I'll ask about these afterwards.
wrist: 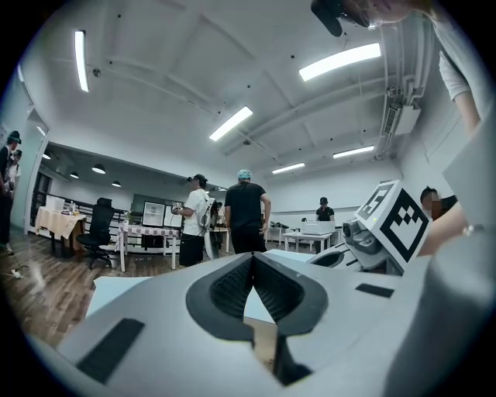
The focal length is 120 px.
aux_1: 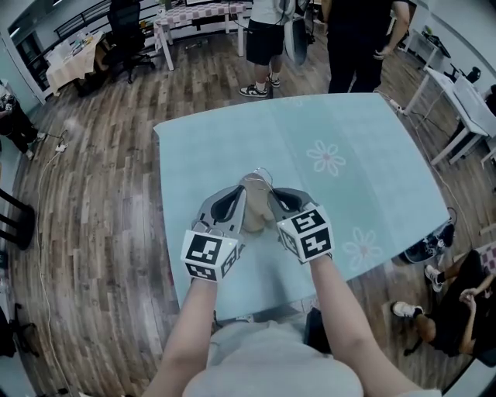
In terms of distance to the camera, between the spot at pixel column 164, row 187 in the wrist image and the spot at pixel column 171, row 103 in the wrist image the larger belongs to the spot at pixel column 164, row 187 in the wrist image.
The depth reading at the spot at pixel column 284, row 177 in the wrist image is 5.29 metres.
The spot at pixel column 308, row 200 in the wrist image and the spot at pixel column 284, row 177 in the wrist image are 1.52 metres apart.
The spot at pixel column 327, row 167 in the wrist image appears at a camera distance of 4.08 metres.
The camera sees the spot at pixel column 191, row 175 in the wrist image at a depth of 3.17 metres.
